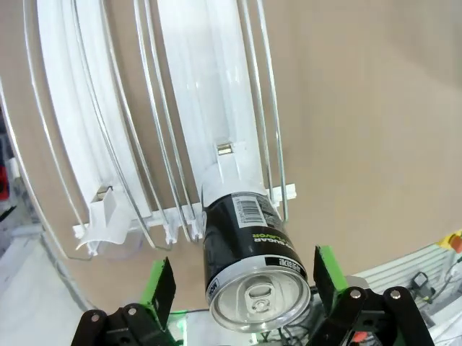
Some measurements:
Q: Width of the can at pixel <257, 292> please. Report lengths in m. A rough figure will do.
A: 0.05 metres
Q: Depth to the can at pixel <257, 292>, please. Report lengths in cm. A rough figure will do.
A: 12 centimetres
